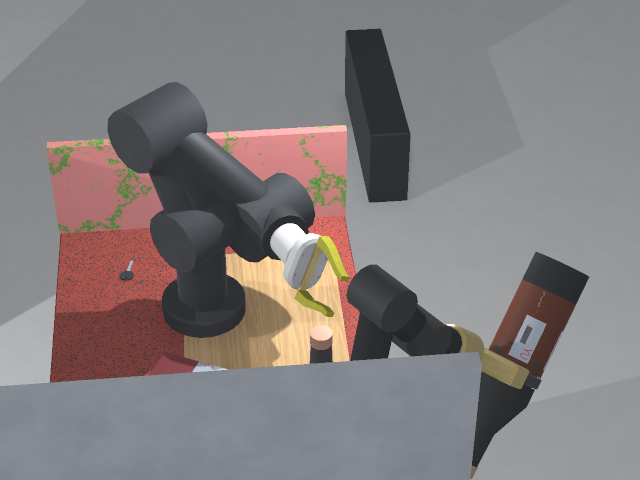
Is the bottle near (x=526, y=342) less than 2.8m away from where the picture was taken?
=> Yes
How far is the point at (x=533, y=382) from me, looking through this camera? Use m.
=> The depth is 1.68m.
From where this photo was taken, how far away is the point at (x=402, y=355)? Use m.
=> Its depth is about 3.44m.
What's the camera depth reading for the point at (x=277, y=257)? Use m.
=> About 2.15m.
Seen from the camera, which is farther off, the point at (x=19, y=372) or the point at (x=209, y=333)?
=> Looks like the point at (x=19, y=372).
